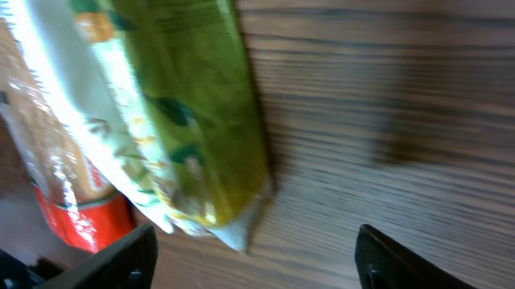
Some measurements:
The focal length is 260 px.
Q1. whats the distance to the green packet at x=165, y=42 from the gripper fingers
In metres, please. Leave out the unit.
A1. 0.074

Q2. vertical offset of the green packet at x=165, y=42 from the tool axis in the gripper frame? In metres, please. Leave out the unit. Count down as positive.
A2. -0.066

